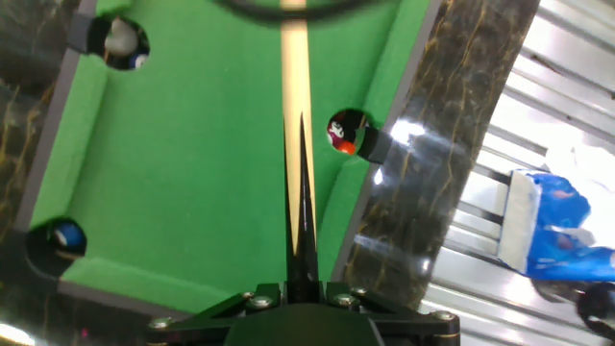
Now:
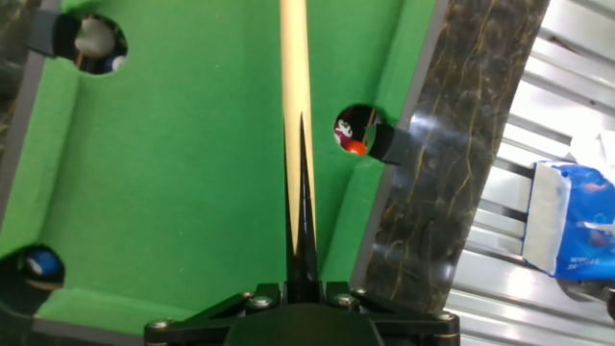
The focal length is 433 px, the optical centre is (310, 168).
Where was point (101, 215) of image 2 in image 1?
[119, 195]
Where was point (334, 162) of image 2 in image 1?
[325, 159]
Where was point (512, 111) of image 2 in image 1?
[492, 122]
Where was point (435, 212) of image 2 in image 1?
[418, 211]
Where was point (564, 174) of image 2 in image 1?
[536, 181]
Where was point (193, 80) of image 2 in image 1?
[205, 80]
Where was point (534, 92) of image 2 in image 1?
[514, 105]
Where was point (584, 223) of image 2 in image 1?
[552, 227]
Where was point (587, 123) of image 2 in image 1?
[563, 137]
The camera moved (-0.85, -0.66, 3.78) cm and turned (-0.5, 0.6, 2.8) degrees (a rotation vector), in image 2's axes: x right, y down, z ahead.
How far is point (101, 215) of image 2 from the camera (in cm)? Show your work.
Same point in image 1: (119, 195)
Lens distortion: small
Without the rotation = (119, 195) rotated by (0.5, -0.6, -2.8) degrees = (115, 201)
Disparity in x = 115 - 101 = 14 px
Pixels from centre = 115 - 310 = -195 px
Depth = (focal length * move right - pixels from centre * move ahead) / disparity = (433 * (-0.85) - (-195) * 3.78) / 14 = (-368.05 - (-737.1)) / 14 = 369.05 / 14 = 26.4 cm
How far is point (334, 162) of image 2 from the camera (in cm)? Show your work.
Same point in image 1: (325, 159)
Lens distortion: small
Without the rotation = (325, 159) rotated by (0.5, -0.6, -2.8) degrees = (320, 155)
Disparity in x = 320 - 334 = -14 px
Pixels from centre = 320 - 310 = 10 px
Depth = (focal length * move right - pixels from centre * move ahead) / disparity = (433 * (-0.85) - 10 * 3.78) / (-14) = (-368.05 - 37.8) / (-14) = -405.85 / (-14) = 29.0 cm
